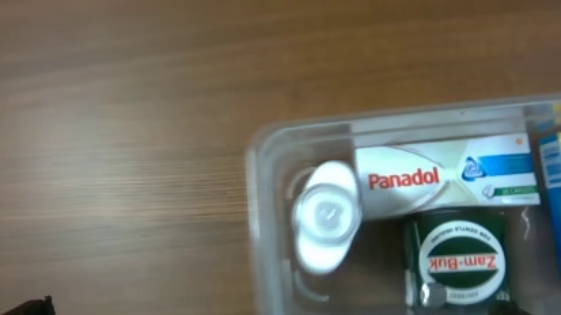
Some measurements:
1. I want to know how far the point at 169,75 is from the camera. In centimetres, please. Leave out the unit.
37.0
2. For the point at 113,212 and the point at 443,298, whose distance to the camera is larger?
point at 113,212
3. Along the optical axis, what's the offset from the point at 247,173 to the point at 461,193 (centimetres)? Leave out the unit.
-4.6
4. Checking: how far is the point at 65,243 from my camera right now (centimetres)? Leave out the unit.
35.1
